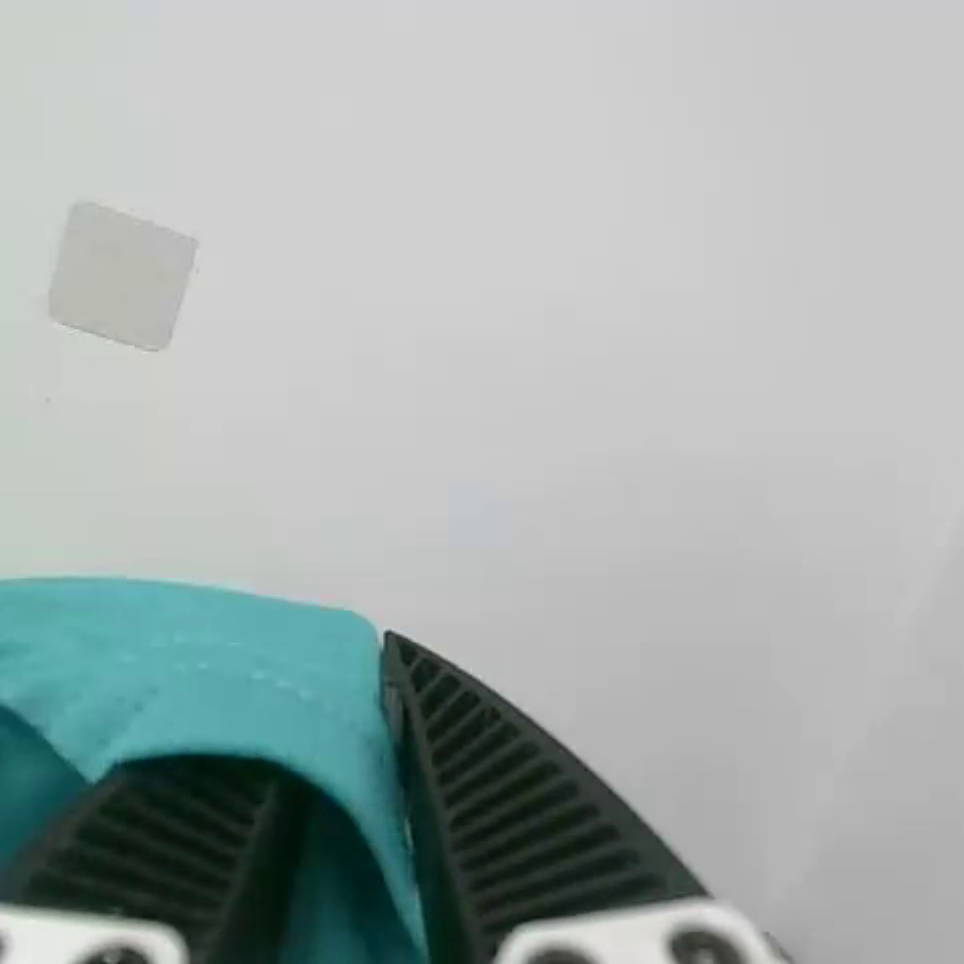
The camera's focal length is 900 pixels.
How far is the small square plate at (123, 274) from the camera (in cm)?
42.5
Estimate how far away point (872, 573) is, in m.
0.587
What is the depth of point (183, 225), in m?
0.429
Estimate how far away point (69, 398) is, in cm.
44.1
